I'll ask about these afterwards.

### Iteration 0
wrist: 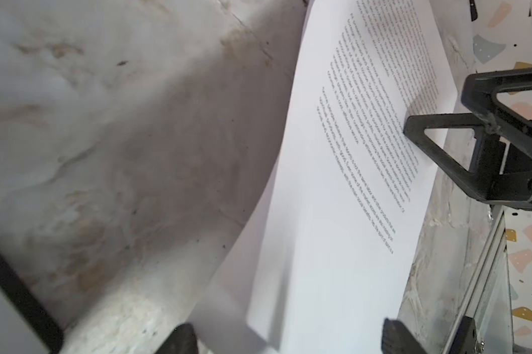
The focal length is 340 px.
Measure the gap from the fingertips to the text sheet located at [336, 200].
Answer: 11.2cm

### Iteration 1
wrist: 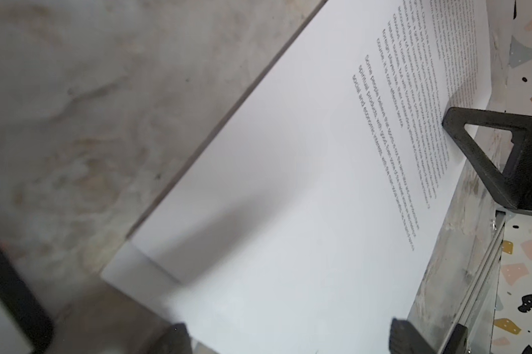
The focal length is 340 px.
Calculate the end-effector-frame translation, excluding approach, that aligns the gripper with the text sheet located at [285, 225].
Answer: left 0.0cm / up 0.7cm
